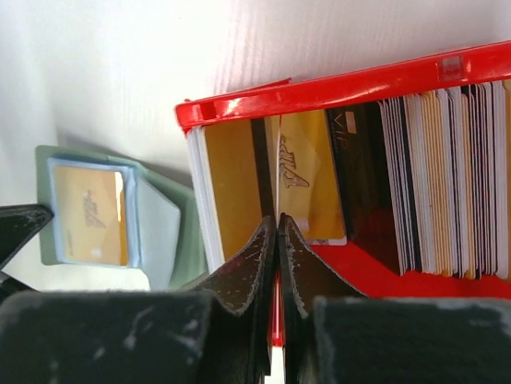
> How far from the camera would you say the gold card located at (89, 194) is in centimeters? A rough figure will do.
28 centimetres
> How much is the width of the gold card located at (89, 194) in centimeters? A rough figure will do.
5 centimetres
